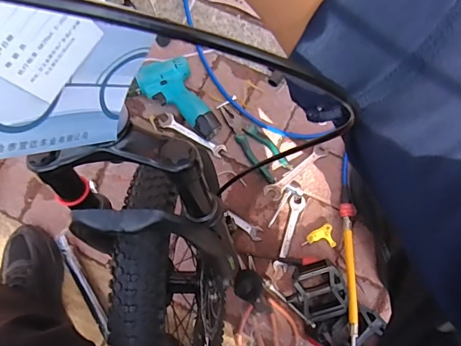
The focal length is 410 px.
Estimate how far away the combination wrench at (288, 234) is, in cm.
81.1
